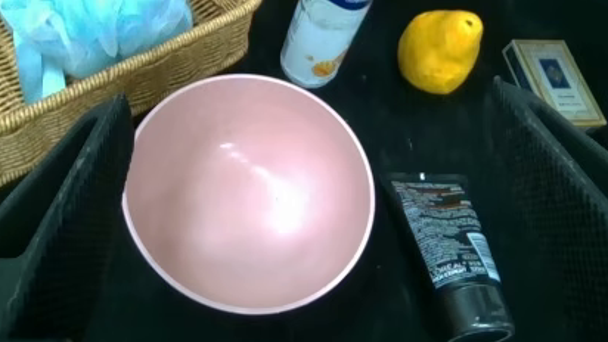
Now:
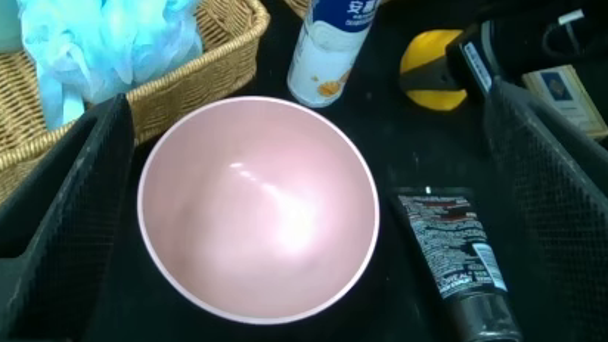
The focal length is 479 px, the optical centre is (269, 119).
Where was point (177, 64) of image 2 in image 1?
[166, 37]
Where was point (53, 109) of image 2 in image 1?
[32, 82]
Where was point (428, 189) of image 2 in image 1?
[422, 175]
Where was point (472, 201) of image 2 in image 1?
[467, 188]
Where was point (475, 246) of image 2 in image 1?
[470, 236]
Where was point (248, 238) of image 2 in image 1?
[236, 222]
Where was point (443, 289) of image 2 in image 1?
[436, 279]
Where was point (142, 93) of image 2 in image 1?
[127, 67]
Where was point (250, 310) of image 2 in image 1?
[237, 299]
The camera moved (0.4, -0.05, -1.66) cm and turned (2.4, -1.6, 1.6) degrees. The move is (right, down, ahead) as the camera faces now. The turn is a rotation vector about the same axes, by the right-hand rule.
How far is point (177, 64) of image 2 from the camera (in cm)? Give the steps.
In image 1: (166, 37)
Lens distortion: small
Without the rotation = (166, 37) rotated by (-2.4, 1.6, -1.6) degrees = (179, 61)
Disparity in y = 61 - 64 = -3 px, too small to triangulate
Depth: about 34.7 cm
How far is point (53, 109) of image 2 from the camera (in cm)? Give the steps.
In image 1: (32, 82)
Lens distortion: small
Without the rotation = (32, 82) rotated by (-2.4, 1.6, -1.6) degrees = (48, 109)
Disparity in x = 48 - 53 = -5 px, too small to triangulate
Depth: about 34.2 cm
